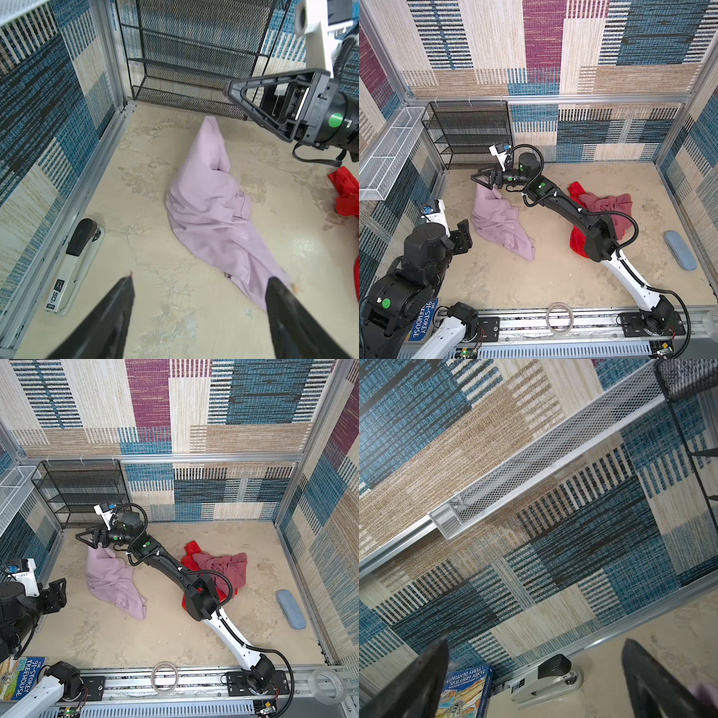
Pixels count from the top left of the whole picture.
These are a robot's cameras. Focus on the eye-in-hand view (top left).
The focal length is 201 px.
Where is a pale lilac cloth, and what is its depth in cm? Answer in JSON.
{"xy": [215, 205], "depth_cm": 47.9}
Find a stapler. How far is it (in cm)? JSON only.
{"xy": [74, 264], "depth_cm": 35.1}
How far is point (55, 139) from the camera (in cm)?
44.3
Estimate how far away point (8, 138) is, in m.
0.33
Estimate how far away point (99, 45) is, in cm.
55.6
